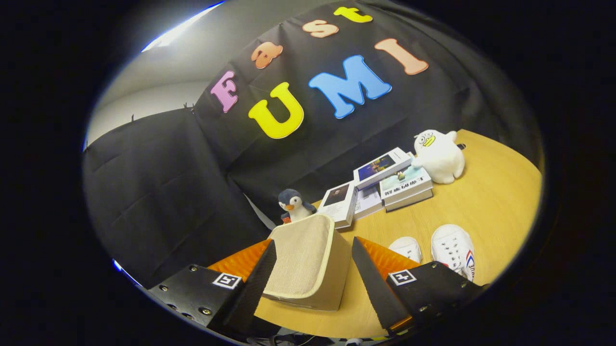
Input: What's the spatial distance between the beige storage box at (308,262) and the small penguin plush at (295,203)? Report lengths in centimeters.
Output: ~40.6 cm
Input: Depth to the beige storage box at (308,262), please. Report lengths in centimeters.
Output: Around 26.4 cm.
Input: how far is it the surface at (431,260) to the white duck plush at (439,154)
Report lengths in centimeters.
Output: Approximately 34.7 cm.
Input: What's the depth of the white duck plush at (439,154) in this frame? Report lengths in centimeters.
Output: Roughly 36.2 cm.
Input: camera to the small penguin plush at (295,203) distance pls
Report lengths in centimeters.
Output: 65.9 cm from the camera.
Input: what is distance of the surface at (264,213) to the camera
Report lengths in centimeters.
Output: Somewhere near 132.9 cm.
